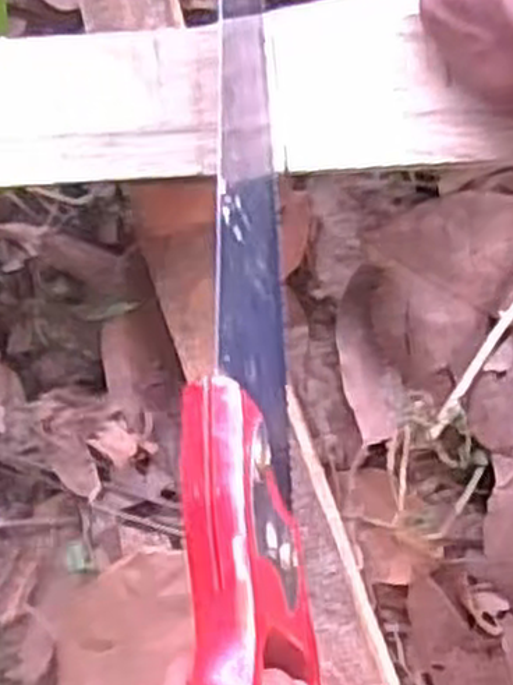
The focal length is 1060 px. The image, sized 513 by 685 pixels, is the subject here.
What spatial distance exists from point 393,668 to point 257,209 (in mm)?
217

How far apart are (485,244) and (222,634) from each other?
22.7 cm

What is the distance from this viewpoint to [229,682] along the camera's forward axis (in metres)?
0.278

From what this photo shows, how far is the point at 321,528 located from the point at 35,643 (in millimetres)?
150

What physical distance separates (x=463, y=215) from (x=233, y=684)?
23.9cm

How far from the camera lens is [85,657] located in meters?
0.468

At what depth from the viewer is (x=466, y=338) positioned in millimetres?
453

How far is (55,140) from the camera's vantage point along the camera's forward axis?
1.421 feet

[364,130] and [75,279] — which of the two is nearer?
[364,130]

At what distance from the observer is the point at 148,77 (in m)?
0.431

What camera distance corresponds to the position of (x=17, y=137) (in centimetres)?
43.5

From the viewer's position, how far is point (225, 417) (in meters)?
0.300

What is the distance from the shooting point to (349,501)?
0.480m

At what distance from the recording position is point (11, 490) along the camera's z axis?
518 mm

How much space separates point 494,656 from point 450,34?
25.3 centimetres

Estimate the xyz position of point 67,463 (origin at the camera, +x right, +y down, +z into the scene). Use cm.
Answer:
(-8.4, 5.5, 47.9)

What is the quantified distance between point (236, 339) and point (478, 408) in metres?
0.155

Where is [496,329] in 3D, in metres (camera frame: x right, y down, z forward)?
(0.101, -0.005, 0.445)

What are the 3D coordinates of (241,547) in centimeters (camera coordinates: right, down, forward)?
(-0.4, 5.7, 29.2)
